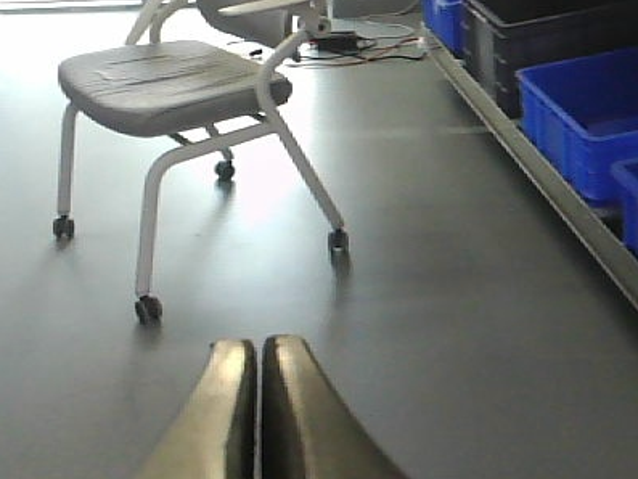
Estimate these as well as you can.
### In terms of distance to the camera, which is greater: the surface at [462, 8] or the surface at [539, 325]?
The surface at [462, 8].

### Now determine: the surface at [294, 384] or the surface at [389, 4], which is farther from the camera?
The surface at [389, 4].

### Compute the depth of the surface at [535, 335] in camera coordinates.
Around 165 centimeters.

